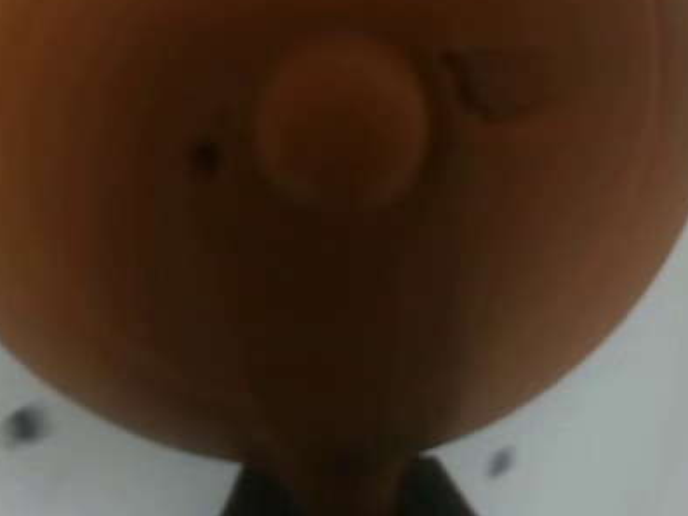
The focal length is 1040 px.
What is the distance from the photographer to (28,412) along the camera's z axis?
25.1 centimetres

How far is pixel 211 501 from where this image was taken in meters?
0.285

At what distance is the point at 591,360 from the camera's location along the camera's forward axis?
0.361 metres

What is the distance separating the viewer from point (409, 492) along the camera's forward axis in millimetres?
105

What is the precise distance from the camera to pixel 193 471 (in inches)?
11.02

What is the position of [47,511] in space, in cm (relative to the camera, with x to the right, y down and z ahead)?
(-7.4, 6.3, 25.9)

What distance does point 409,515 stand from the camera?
0.333ft

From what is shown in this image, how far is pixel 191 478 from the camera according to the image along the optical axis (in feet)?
0.919

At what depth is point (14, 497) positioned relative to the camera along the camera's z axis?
0.253m

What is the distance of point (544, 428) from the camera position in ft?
1.160

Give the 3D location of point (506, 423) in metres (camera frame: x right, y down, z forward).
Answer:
(0.052, 0.053, 0.343)
